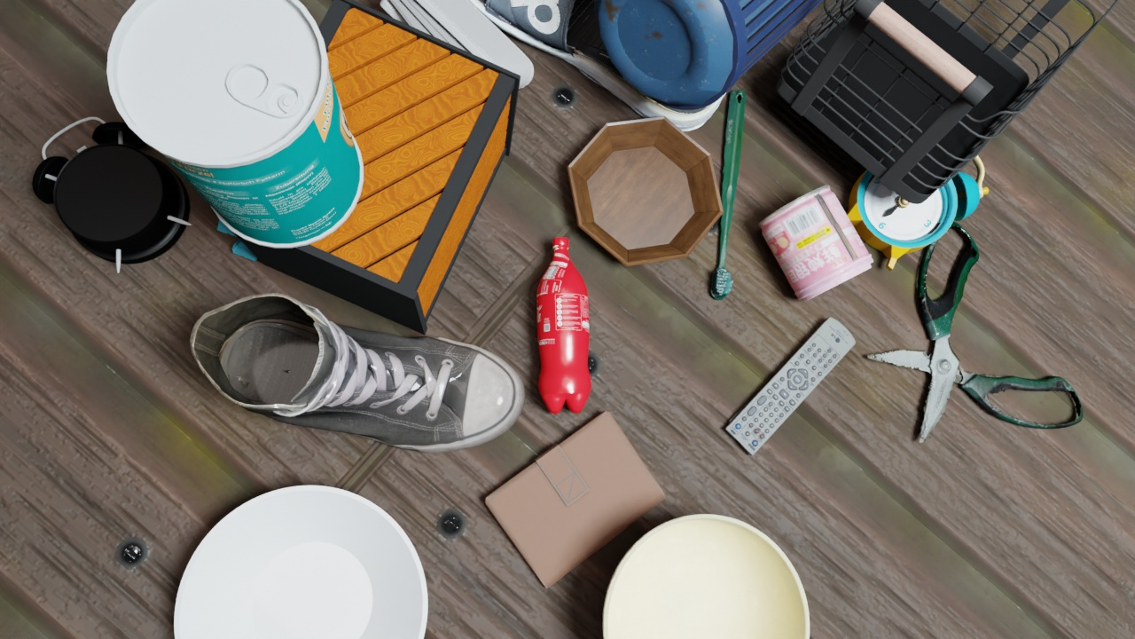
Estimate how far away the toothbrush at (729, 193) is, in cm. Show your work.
Edges: (738, 89), (720, 299)
Physical size across the view: about 18.2 cm
Apparent size = sqrt((738 - 720)^2 + (299 - 89)^2) = 211 px
Focal length: about 810 px
Distance from the camera = focal length * physical size / apparent size = 810 * 18.2 / 211 = 69.9 cm
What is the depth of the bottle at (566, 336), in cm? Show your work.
Edges: (563, 236), (568, 410)
Physical size across the view: about 13.9 cm
Apparent size = sqrt((568 - 563)^2 + (410 - 236)^2) = 174 px
Distance from the camera = focal length * physical size / apparent size = 810 * 13.9 / 174 = 64.7 cm
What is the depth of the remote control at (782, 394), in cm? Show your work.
Edges: (845, 327), (738, 442)
Physical size across the view: about 13.1 cm
Apparent size = sqrt((845 - 738)^2 + (442 - 327)^2) = 157 px
Distance from the camera = focal length * physical size / apparent size = 810 * 13.1 / 157 = 67.6 cm
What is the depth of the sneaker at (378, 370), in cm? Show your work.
Edges: (190, 332), (518, 418)
Physical size across the view: about 24.5 cm
Apparent size = sqrt((518 - 190)^2 + (418 - 332)^2) = 339 px
Distance from the camera = focal length * physical size / apparent size = 810 * 24.5 / 339 = 58.5 cm
